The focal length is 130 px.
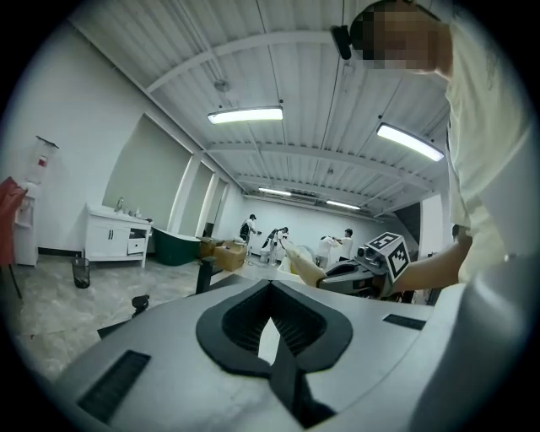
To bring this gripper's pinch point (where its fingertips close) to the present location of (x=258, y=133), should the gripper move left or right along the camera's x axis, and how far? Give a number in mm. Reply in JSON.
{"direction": "left", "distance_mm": 246}

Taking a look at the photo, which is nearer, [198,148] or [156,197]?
[156,197]

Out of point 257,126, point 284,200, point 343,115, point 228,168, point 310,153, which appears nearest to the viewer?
point 343,115

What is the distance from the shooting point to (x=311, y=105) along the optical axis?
1.443 m

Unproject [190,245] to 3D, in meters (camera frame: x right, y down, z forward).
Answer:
(-1.806, 0.692, 2.542)

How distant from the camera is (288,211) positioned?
481.0 cm

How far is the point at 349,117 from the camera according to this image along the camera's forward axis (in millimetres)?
1420

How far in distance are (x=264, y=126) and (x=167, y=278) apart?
3168mm

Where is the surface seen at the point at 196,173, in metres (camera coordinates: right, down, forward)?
(-1.966, -1.093, 2.996)

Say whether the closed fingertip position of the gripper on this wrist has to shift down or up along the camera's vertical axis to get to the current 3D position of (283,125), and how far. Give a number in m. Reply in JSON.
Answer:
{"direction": "up", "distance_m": 1.625}

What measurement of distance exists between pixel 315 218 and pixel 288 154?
2.885 m

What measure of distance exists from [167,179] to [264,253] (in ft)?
12.694

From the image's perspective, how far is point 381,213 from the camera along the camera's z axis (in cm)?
377.8

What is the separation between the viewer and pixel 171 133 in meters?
2.009

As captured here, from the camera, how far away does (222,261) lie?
294.8cm

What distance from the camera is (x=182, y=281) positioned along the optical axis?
176.0cm

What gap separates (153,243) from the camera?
77.90 inches

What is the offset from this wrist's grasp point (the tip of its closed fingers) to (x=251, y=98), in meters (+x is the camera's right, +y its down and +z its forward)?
(-0.286, -1.804, 1.387)

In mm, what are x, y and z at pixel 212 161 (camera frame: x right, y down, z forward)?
(-1758, -1604, 3473)

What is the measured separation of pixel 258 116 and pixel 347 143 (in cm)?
163.3

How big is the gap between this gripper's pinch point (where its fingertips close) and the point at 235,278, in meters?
0.860

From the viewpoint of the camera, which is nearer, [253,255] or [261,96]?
[261,96]

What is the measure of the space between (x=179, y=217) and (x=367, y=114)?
421.9 centimetres

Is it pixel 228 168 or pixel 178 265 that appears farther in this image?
pixel 228 168

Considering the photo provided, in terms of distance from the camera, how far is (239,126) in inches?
85.65

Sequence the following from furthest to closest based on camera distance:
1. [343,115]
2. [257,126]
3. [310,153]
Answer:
[310,153]
[257,126]
[343,115]

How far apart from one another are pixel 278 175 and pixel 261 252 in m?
2.874
